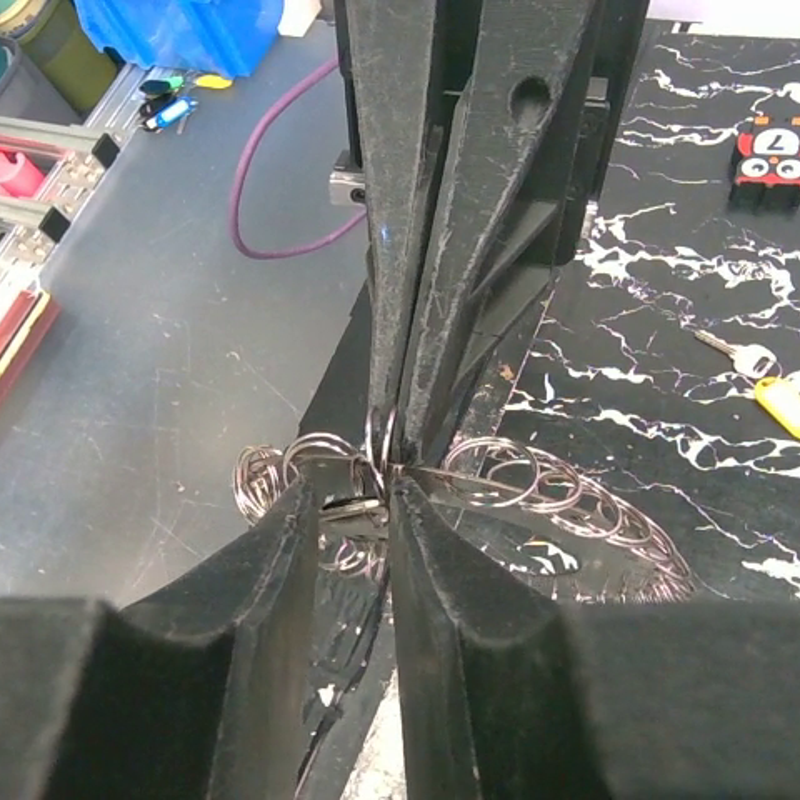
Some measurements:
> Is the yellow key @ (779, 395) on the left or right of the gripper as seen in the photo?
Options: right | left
right
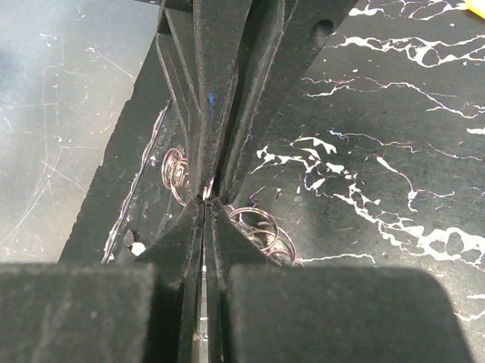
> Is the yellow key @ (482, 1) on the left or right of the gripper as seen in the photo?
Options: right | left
right
